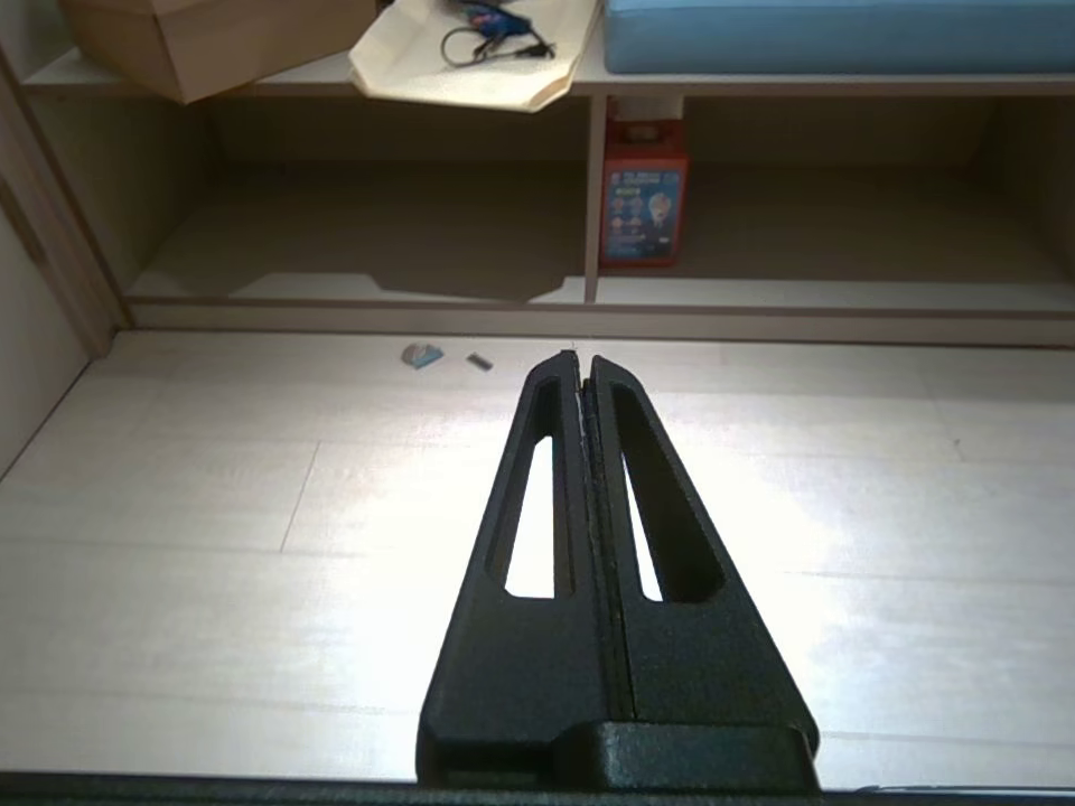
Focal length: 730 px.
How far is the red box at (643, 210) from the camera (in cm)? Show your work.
Physical size: about 22.5 cm
Edge pixels: (641, 265), (648, 122)
Size in the image = sqrt((648 - 641)^2 + (265 - 122)^2) = 143 px
Depth = focal length * physical size / size in the image = 730 * 22.5 / 143 = 114.9 cm
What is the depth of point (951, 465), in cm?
100.2
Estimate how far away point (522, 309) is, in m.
1.176
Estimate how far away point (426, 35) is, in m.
1.011
